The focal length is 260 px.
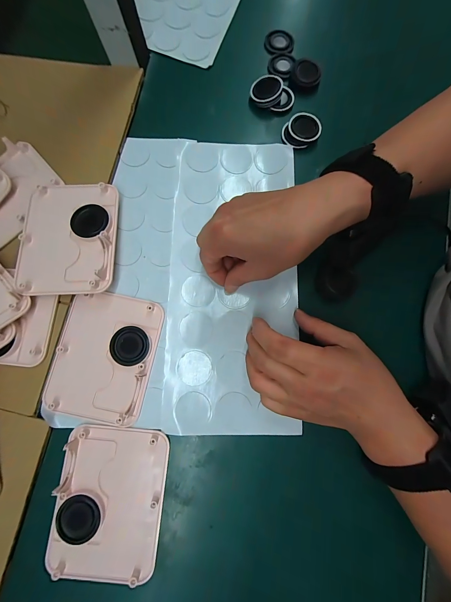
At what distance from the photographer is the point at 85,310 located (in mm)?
272

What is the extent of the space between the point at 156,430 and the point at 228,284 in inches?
6.41

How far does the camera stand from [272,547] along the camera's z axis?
1.177ft

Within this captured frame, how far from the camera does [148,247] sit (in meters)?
0.290

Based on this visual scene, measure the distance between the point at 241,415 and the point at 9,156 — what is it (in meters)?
0.394

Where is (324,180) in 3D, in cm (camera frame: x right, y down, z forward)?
(8.3, -10.0, 21.4)

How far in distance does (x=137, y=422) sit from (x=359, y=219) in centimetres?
27.2

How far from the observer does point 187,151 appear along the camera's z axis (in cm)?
31.0

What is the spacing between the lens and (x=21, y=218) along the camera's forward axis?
0.928ft

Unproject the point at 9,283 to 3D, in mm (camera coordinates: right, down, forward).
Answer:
(-220, -18, 261)

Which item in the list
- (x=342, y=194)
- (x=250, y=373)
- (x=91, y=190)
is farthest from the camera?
(x=91, y=190)

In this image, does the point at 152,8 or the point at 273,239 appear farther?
the point at 152,8

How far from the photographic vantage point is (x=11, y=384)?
256mm

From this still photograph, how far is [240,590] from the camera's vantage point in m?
0.300

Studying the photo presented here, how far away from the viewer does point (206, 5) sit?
355 millimetres

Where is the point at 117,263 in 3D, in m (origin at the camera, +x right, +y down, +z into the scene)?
(-0.120, -0.042, 0.284)

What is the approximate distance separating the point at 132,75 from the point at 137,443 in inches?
16.85

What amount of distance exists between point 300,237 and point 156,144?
0.233 meters

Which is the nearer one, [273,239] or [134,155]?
[273,239]

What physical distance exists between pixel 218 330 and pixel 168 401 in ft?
0.285

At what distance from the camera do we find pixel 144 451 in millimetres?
248

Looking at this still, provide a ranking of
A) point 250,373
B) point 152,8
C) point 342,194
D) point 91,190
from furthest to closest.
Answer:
1. point 152,8
2. point 91,190
3. point 250,373
4. point 342,194

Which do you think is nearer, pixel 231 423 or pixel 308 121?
pixel 231 423
